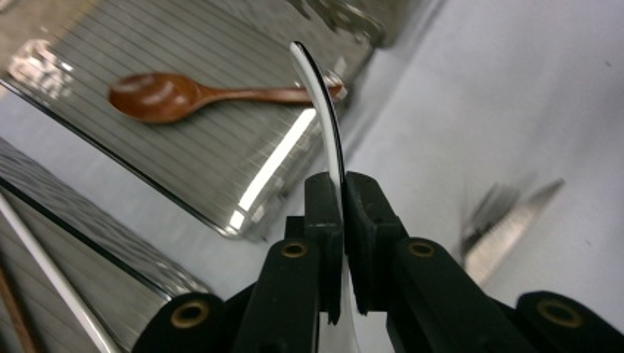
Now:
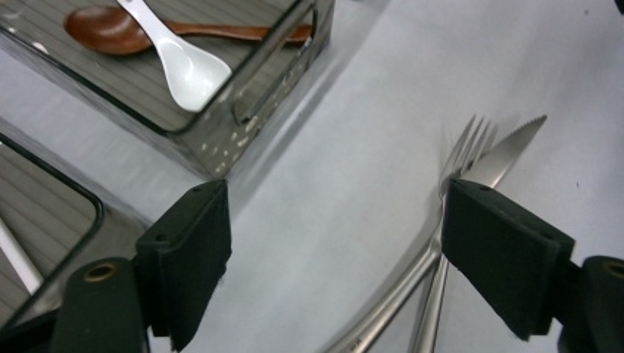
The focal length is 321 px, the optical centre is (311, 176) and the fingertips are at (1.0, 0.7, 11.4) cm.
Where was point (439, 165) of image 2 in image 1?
[460, 223]
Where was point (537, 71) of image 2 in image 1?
[556, 126]
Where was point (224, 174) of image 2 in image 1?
[265, 233]
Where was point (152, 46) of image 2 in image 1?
[190, 111]
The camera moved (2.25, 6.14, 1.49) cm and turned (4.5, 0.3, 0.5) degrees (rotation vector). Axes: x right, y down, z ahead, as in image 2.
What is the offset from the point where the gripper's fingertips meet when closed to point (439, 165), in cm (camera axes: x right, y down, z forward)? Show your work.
Match in image 1: (460, 223)
Lens distortion: small
Corrected for the turn = (460, 223) rotated by (-4.5, -0.3, -0.5) degrees = (461, 248)
Shift in y = 248 − 165 = 83 px
Pixels from centre = 248 − 176 = 72 px
Depth = (focal length × move down − pixels from centre × move ahead) / shift = (321 × 6.14 − 72 × 1.49) / 83 = (1970.94 − 107.28) / 83 = 1863.66 / 83 = 22.5 cm
Right of the camera = (x − centre x) × depth / focal length = (439 − 311) × 22.5 / 321 = 9.0 cm
Down from the camera = (y − centre y) × depth / focal length = (165 − 176) × 22.5 / 321 = -0.8 cm
Offset = (right, down, depth) − fingertips = (9.0, -0.8, 22.5) − (1.0, 0.7, 11.4) = (8.0, -1.5, 11.1) cm
Between the fingers? no
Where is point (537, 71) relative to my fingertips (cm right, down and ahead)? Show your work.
Match in image 1: (556, 126)
Lens distortion: small
Corrected for the turn = (556, 126) rotated by (-4.5, -0.3, -0.5) degrees = (551, 150)
Shift in y = 150 − 71 = 79 px
Pixels from centre = 150 − 176 = -26 px
Depth = (focal length × move down − pixels from centre × move ahead) / shift = (321 × 6.14 − (-26) × 1.49) / 79 = (1970.94 − (-38.74)) / 79 = 2009.68 / 79 = 25.4 cm
Right of the camera ≈ 18.1 cm
Down from the camera ≈ -8.5 cm
Offset = (right, down, depth) − fingertips = (18.1, -8.5, 25.4) − (1.0, 0.7, 11.4) = (17.1, -9.2, 14.0) cm
Between the fingers? no
